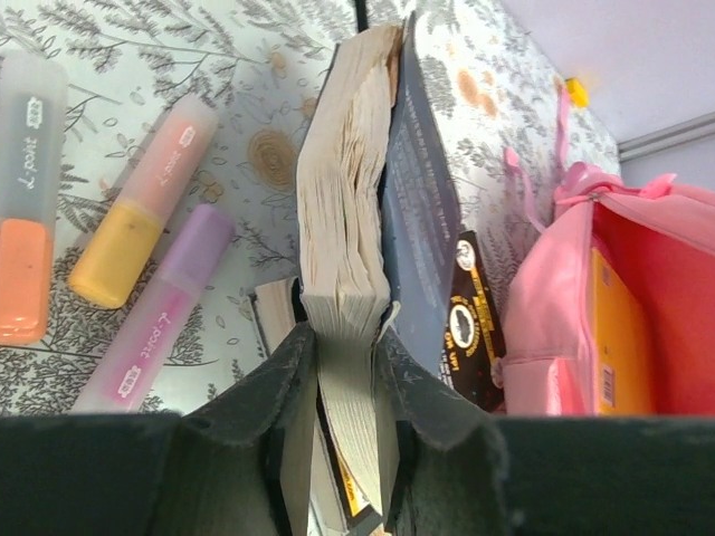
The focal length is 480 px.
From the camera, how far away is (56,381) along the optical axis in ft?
0.621

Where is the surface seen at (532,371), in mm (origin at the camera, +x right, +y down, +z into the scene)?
(117, 69, 320)

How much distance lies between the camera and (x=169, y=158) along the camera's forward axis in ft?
0.741

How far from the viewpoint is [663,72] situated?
712mm

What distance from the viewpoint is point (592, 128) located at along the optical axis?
0.791 m

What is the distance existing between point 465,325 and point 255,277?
0.154m

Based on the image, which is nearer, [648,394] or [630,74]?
[648,394]

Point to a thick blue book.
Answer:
(353, 201)

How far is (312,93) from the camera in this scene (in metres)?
0.330

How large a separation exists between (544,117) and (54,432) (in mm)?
700

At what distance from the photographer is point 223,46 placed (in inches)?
11.14

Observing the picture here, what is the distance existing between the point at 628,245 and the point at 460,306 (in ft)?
0.968

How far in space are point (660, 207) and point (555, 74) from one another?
393 mm

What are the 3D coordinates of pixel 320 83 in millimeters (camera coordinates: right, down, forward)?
(-26, -130, 337)

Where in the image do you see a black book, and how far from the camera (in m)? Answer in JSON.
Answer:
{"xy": [470, 324], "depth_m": 0.342}

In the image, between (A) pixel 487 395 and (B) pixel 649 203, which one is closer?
(A) pixel 487 395

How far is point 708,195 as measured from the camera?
1.200ft

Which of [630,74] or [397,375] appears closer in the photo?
[397,375]

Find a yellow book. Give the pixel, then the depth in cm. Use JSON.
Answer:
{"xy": [616, 335], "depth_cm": 44.2}

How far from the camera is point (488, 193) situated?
48.5 cm
